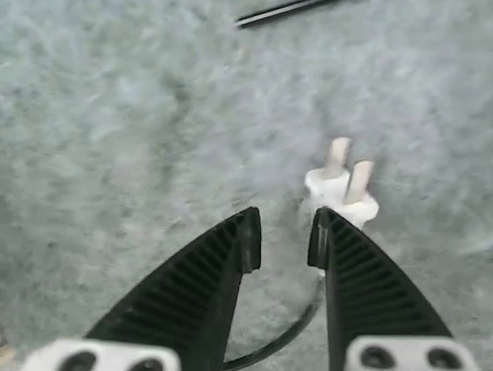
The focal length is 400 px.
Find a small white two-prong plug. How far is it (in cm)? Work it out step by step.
Location: (337, 189)
Edges: (309, 189), (369, 180)
Size in pixels = √((369 − 309)² + (189 − 180)²) = 61 px
Physical size ≈ 2.1 cm
Depth = focal length × physical size / size in pixels = 400 × 2.1 / 61 = 13.8 cm
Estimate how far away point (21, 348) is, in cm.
19.2
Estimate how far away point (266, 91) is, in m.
0.128
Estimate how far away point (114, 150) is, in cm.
14.0
